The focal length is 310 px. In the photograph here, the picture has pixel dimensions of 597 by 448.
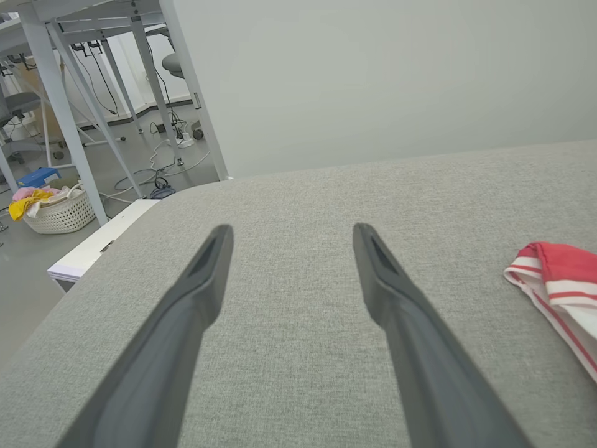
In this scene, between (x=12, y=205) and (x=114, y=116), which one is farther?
(x=114, y=116)

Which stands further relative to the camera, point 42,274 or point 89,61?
point 89,61

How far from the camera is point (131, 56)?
252.9 centimetres

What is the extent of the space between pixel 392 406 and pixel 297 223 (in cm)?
19.8

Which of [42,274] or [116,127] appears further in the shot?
[116,127]

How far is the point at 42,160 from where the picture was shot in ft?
7.332

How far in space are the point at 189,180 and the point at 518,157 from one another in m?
1.413

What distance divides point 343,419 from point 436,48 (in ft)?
1.999

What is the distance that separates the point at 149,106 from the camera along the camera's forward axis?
291.3 centimetres

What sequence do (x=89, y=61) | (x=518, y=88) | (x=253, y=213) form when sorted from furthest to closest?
(x=89, y=61)
(x=518, y=88)
(x=253, y=213)

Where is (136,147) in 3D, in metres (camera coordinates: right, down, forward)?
(-1.188, -0.566, 2.134)

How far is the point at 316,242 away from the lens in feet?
1.001

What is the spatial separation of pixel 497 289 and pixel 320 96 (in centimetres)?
51.6

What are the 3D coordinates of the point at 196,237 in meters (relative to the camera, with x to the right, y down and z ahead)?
(-0.122, 0.016, 0.359)

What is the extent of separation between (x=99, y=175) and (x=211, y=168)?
2.583 ft

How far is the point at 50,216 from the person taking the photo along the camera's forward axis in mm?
1153

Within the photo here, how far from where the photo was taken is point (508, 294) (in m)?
0.223

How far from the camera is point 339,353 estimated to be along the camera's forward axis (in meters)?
0.213

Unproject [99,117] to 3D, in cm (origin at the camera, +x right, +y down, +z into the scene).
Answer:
(-82.4, -44.1, 118.5)

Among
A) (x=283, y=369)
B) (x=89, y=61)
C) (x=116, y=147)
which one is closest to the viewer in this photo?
(x=283, y=369)

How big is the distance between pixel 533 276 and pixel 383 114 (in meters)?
0.490

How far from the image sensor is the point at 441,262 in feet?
0.843

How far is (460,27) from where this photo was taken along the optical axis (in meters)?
0.522
